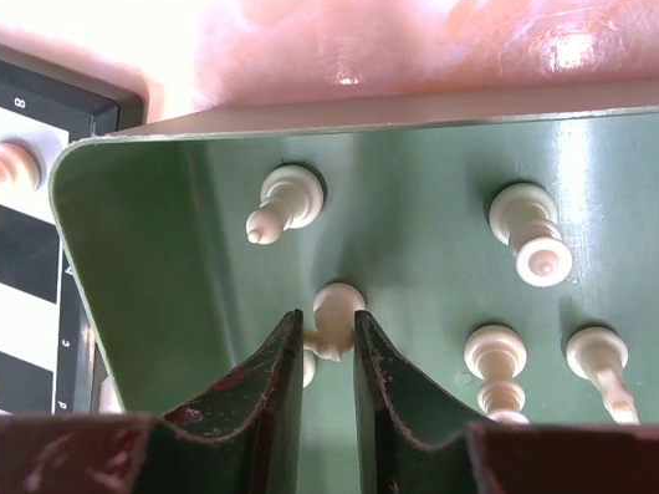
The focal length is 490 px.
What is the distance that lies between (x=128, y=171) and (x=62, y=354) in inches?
3.72

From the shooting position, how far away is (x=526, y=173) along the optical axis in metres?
0.139

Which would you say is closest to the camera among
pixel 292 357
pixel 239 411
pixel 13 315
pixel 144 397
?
pixel 239 411

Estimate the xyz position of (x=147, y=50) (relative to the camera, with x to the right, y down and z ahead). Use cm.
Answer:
(-5.6, -6.0, 15.0)

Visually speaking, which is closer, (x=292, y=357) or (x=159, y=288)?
(x=292, y=357)

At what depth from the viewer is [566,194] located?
0.457 feet

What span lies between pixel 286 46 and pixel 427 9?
4.1cm

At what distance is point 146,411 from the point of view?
5.29 inches

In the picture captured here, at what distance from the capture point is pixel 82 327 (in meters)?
0.176

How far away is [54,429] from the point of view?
34mm

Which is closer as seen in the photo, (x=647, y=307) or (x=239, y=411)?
(x=239, y=411)

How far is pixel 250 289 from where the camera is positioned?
6.83 inches

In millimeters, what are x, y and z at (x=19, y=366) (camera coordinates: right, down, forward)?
(-121, 47, 191)

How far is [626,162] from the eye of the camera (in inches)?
5.22

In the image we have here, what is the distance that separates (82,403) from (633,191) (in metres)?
0.207

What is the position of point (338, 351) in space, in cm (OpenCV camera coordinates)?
(0.3, 3.1, 14.6)

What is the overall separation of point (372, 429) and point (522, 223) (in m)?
0.072

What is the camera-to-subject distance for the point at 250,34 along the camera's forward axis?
142 millimetres

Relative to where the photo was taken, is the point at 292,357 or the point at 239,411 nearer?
the point at 239,411

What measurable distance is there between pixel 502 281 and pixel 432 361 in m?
0.038

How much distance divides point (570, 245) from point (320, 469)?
132mm

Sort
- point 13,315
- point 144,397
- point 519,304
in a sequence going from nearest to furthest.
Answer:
point 144,397
point 519,304
point 13,315

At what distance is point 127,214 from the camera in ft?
0.422
